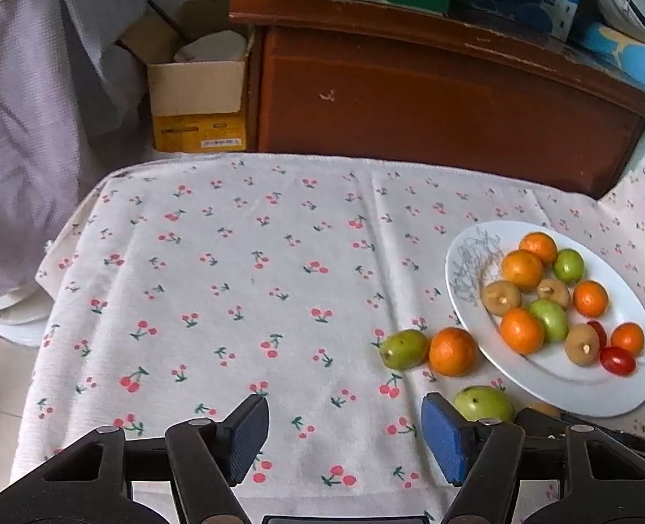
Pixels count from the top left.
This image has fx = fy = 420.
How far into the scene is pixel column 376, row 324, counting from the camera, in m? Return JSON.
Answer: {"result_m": 0.279}
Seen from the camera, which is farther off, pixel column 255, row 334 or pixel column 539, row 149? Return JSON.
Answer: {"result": "pixel column 539, row 149"}
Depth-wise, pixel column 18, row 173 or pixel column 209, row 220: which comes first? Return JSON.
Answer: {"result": "pixel column 209, row 220"}
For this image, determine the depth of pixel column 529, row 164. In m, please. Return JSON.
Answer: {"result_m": 0.437}
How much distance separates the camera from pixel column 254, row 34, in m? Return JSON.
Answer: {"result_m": 0.345}
